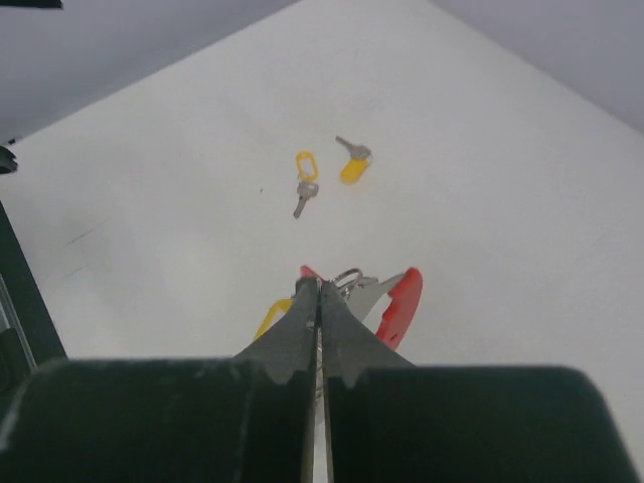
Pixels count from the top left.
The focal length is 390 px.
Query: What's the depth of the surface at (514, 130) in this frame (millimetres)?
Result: About 511mm
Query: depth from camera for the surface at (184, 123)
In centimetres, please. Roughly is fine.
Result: About 55cm
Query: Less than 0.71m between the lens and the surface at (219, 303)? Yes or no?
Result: Yes
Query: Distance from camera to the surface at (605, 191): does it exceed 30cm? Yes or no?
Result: Yes
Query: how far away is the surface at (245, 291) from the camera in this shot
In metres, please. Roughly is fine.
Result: About 0.42m
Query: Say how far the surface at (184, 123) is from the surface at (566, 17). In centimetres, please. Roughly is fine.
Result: About 52cm
